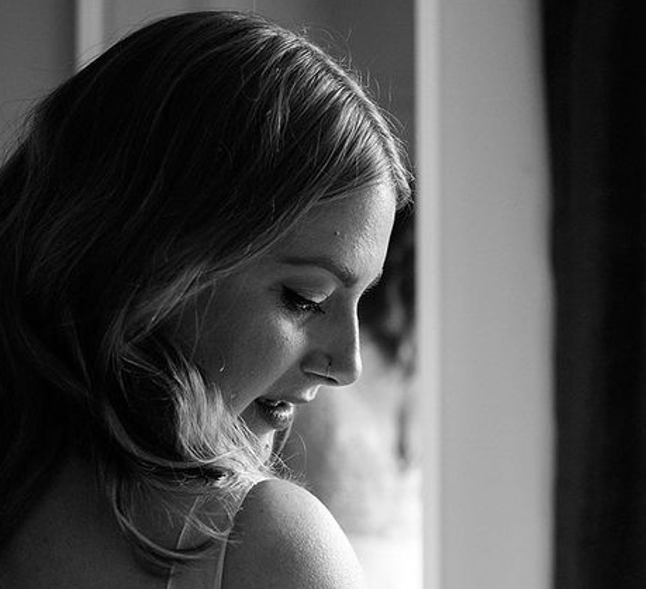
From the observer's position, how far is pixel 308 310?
3.47 ft

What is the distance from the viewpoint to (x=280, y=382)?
112 cm

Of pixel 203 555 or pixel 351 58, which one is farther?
pixel 351 58

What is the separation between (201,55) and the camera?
98cm

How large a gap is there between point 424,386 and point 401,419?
0.07m

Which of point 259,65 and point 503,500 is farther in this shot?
point 503,500

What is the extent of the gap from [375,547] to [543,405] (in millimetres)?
405

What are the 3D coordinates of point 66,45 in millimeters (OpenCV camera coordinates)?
(-503, -488, 2516)

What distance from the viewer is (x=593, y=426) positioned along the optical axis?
2265 millimetres

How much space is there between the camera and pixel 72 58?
2500mm

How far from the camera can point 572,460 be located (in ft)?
7.46

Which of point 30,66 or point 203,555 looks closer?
point 203,555

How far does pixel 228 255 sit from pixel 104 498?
20 cm

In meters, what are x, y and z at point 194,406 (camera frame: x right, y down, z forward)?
(-0.09, 0.08, 0.94)

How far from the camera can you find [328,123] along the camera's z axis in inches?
39.4

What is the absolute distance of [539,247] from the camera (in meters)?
2.35

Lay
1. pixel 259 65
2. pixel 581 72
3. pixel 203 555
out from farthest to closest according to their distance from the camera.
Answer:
1. pixel 581 72
2. pixel 259 65
3. pixel 203 555

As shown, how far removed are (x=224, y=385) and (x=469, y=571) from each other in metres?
1.44

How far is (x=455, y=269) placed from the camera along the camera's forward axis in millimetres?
2364

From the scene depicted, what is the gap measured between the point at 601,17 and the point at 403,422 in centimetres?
81

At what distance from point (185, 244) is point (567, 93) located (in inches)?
59.9

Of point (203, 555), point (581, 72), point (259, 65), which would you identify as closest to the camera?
point (203, 555)

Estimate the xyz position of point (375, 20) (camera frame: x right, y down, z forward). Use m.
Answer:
(0.10, -0.51, 2.35)
